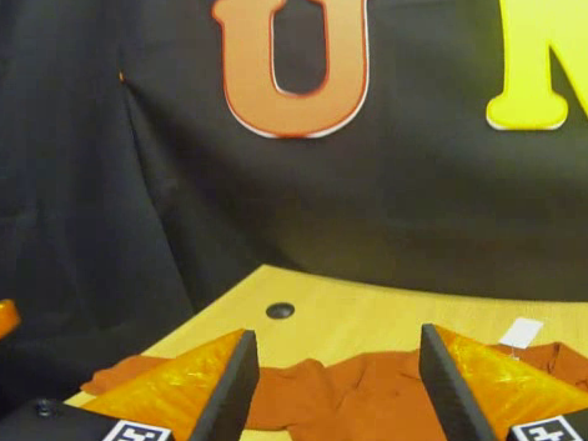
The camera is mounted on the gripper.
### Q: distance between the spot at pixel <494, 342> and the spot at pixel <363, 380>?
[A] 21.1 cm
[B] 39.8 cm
A

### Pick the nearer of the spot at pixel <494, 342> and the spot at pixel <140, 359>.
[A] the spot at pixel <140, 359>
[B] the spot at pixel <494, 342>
B

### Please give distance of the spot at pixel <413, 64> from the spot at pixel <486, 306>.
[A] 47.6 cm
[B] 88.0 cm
A

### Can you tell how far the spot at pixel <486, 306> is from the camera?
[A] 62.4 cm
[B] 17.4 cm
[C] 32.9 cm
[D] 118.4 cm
A

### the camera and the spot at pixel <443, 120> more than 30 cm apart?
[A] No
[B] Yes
B

